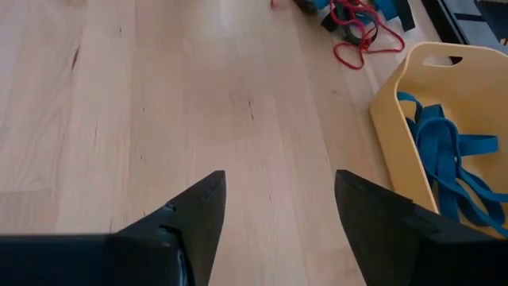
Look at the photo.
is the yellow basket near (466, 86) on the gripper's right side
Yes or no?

Yes

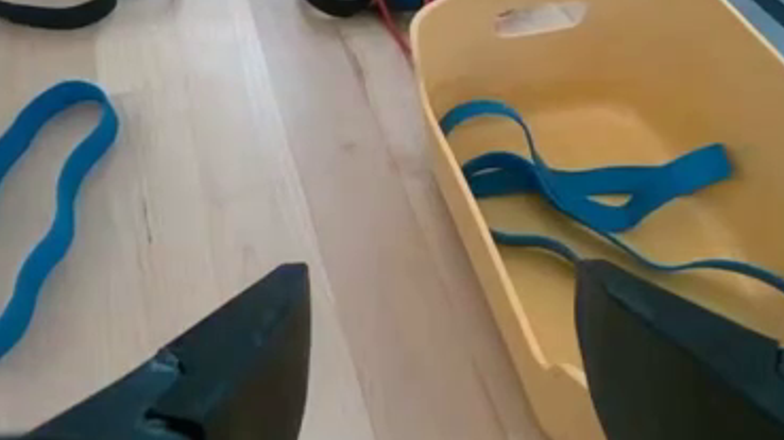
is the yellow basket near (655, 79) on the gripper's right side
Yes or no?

Yes

